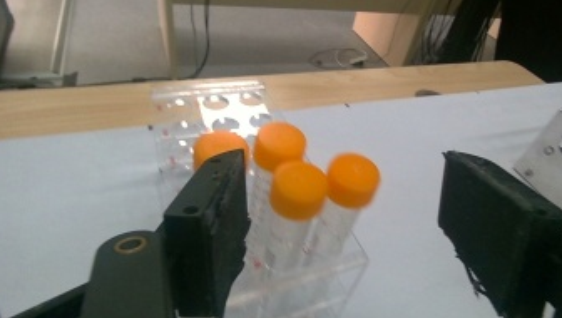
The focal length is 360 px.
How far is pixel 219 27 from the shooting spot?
2.094 m

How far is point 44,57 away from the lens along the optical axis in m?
1.610

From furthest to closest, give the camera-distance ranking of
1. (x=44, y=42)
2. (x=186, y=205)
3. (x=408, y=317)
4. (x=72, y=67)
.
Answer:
1. (x=44, y=42)
2. (x=72, y=67)
3. (x=408, y=317)
4. (x=186, y=205)

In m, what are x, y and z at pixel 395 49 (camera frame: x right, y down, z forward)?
(0.626, -0.596, 1.956)

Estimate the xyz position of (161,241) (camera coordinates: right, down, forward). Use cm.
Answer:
(-2.2, 1.6, 7.0)

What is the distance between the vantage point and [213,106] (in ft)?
0.797

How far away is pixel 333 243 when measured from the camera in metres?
0.163

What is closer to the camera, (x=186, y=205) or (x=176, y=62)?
(x=186, y=205)

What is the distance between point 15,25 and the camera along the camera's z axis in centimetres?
178.1

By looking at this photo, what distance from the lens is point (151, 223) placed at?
0.253m

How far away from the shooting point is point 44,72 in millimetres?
1526

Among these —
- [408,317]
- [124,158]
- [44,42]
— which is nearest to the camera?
[408,317]

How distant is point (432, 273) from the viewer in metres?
0.249

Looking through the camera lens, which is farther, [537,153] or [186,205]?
[537,153]

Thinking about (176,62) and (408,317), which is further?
(176,62)

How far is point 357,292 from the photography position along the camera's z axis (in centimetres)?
23.1

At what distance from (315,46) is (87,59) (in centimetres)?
114.3

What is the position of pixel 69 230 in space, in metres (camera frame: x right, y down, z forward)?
(-0.136, 0.046, 0.242)

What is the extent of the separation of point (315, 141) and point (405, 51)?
1.739 m

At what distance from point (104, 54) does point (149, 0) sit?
69.2 centimetres

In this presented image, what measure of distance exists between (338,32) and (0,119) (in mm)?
2160

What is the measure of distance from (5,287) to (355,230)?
21.8 centimetres

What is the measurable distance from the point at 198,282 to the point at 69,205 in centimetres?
22.5
